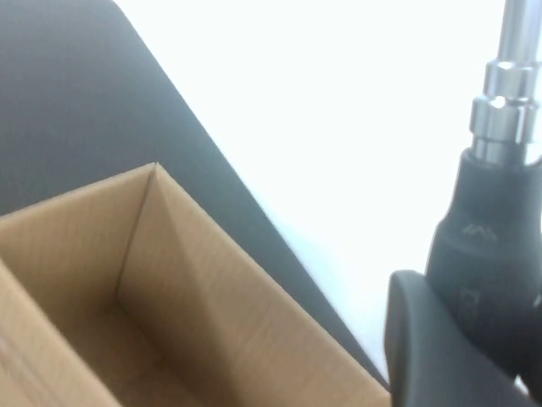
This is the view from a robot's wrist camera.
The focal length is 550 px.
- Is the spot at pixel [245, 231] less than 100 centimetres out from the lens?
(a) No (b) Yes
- b
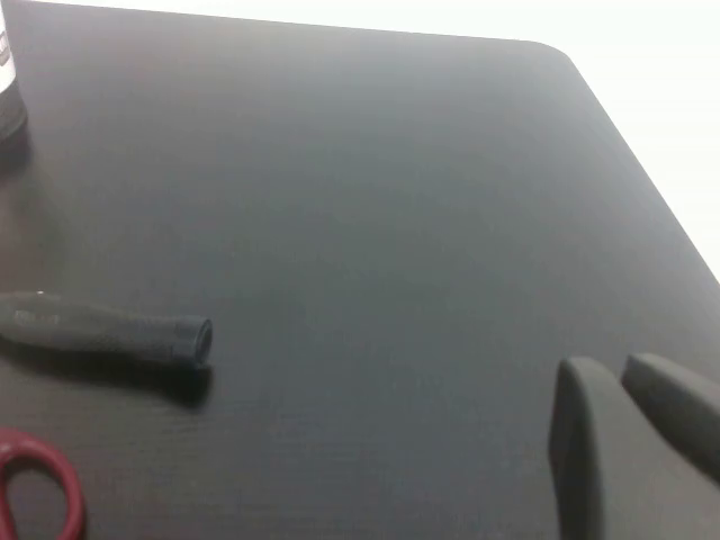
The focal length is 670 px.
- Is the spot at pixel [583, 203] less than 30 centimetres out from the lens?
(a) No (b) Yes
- a
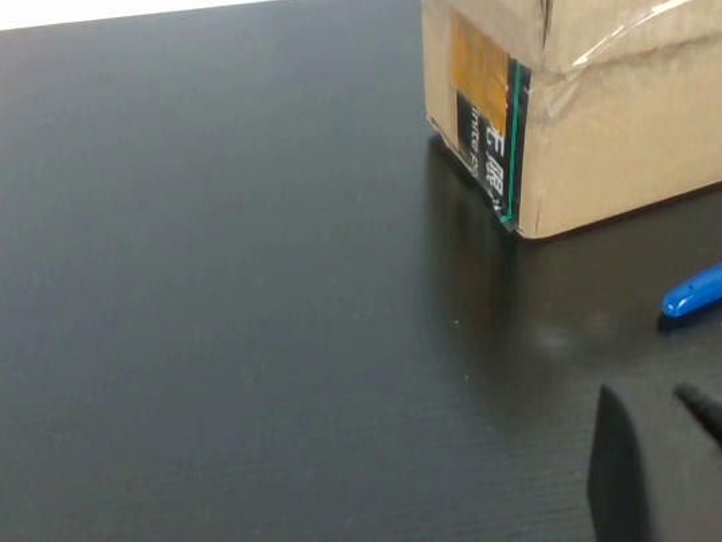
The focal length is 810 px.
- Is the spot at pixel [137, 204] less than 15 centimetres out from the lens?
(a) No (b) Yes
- a
